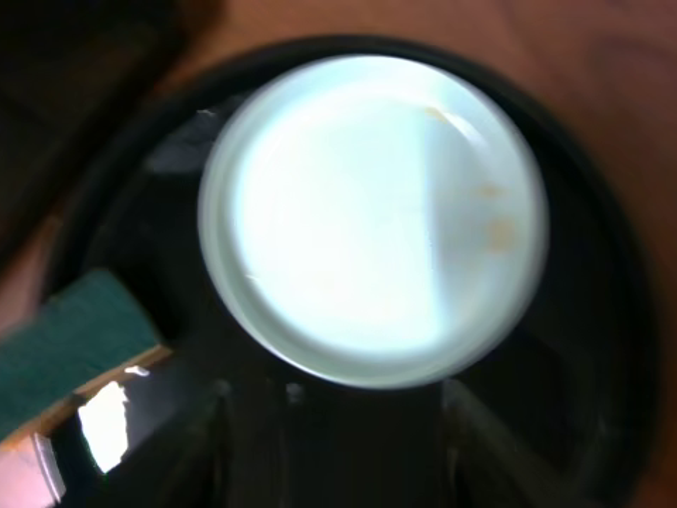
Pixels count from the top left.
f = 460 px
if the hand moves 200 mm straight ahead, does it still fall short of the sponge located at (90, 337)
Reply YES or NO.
NO
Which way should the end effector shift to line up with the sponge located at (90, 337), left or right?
For the sponge located at (90, 337), it's left.
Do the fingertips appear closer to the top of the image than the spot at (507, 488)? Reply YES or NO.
YES.
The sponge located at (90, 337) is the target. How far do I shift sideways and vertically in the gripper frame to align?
It's 122 mm left and 65 mm down.
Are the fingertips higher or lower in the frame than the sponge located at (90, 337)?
In the frame, the fingertips appear lower than the sponge located at (90, 337).
